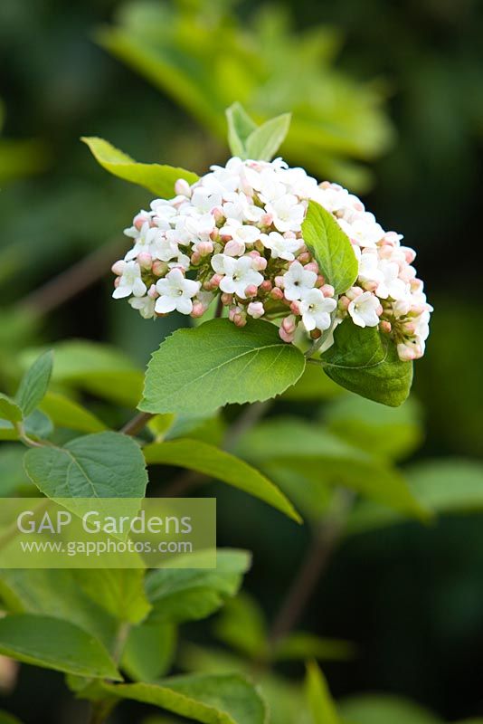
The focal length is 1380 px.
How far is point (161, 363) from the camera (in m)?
0.329
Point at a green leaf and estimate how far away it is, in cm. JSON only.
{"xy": [327, 462], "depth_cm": 46.7}
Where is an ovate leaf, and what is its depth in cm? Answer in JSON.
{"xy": [219, 368], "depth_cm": 33.2}
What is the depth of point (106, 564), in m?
0.380
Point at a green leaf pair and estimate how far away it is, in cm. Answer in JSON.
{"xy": [255, 134], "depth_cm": 37.9}
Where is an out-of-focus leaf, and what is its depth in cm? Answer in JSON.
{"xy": [219, 469], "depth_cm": 36.4}
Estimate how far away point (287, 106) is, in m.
0.599
